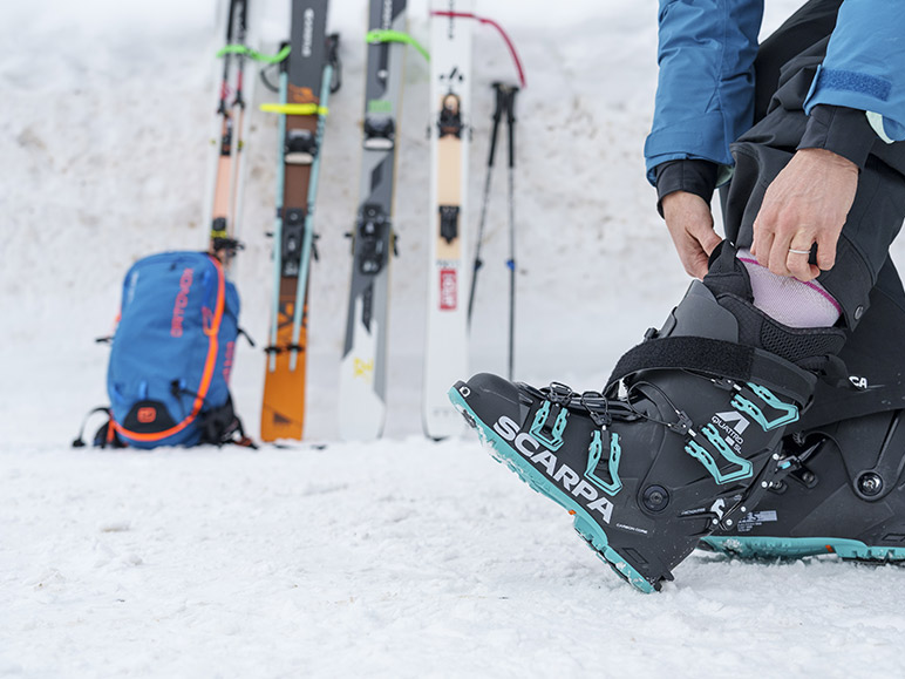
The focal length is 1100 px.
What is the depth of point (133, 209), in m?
3.80
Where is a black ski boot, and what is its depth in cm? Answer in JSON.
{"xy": [661, 433], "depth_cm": 109.9}
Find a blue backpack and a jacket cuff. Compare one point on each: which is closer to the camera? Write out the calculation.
Blue backpack: pixel (174, 355), depth ~ 254.9 cm
Jacket cuff: pixel (839, 133), depth ~ 103.2 cm
Comparison: 103.2 < 254.9
Answer: jacket cuff
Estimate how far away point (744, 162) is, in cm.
113.4
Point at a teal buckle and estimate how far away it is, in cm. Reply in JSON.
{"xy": [598, 456], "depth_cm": 108.9}
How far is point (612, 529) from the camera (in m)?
1.08
